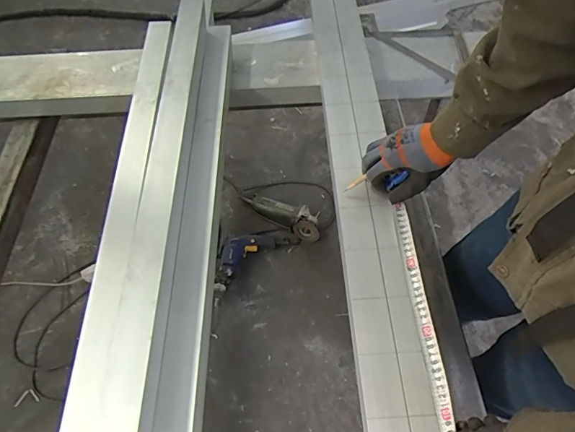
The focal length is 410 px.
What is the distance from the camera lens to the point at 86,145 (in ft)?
5.17

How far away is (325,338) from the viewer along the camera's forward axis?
1.21 m

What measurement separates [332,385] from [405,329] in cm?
67.4

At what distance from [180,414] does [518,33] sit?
588 mm

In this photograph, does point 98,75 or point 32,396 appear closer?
point 98,75

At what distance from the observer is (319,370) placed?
116.6 cm

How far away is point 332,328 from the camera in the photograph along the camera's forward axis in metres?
1.22

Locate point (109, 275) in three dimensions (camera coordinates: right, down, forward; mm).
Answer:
(-258, 86, 600)

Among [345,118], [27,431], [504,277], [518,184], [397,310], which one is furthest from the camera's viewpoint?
[518,184]

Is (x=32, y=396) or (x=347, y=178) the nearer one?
(x=347, y=178)

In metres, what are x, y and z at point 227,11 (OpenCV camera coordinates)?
(-0.297, -1.016, 2.055)

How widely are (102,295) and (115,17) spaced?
1882mm

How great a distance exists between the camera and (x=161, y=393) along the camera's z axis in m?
0.52

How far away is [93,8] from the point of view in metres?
2.02

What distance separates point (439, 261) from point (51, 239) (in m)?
1.24

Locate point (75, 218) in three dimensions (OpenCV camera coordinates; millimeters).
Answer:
(-733, 9, 1430)

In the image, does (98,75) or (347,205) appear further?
(98,75)

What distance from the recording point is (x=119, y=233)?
62.5cm

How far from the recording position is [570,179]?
43.7cm

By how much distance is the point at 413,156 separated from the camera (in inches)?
22.26

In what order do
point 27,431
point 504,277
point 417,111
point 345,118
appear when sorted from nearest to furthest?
point 504,277 → point 345,118 → point 27,431 → point 417,111

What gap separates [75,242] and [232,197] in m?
0.54

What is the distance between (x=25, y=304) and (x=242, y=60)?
1000 millimetres
